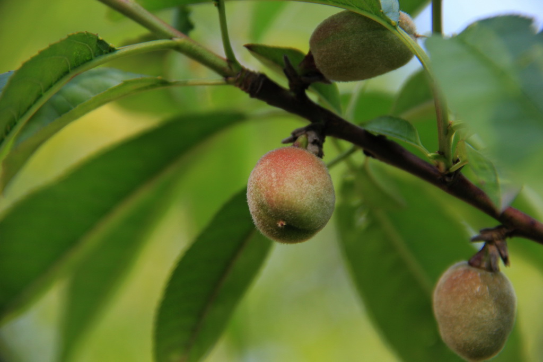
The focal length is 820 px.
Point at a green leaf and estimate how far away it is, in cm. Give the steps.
Position in the image: (295, 59)
Edge pixels: (246, 44), (340, 101)
Span in the image = √((340 - 246)² + (101 - 44)²) = 110 px
Actual span ≈ 3.3 cm
Distance from the camera = focal length · actual span / span in the image = 820 · 3.3 / 110 = 24.6 cm
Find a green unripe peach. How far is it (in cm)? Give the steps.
Position in the image: (359, 46)
Edge pixels: (310, 49), (415, 38)
Span in the image = √((415 - 310)² + (49 - 38)²) = 106 px
Actual span ≈ 3.0 cm
Distance from the camera = focal length · actual span / span in the image = 820 · 3.0 / 106 = 23.2 cm
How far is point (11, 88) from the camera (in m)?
0.222
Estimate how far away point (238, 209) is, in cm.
29.0
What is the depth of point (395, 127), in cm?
22.7
